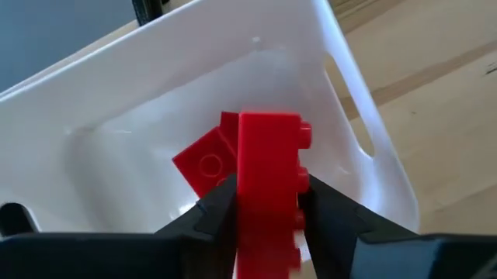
For the TCP to aim directly at the red block near (267, 178), the required in-plane correction is 4 millimeters to the left and 16 millimeters up.
